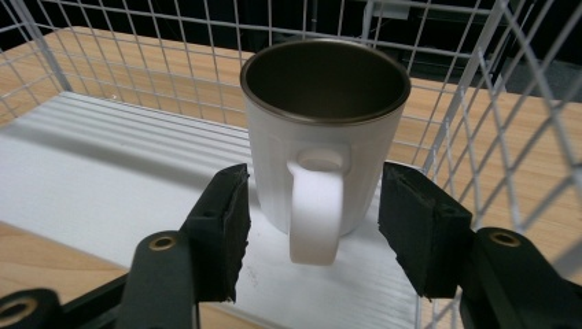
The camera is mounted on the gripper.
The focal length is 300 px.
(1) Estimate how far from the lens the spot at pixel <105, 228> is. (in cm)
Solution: roughly 20.9 centimeters
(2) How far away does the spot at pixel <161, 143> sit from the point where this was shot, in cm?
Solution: roughly 27.2 centimeters
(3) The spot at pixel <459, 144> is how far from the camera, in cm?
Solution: roughly 29.6 centimeters
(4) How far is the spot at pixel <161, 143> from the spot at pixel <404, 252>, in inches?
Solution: roughly 9.6 inches
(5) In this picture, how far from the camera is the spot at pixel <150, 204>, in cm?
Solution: roughly 22.3 centimeters
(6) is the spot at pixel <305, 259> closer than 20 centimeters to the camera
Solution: yes
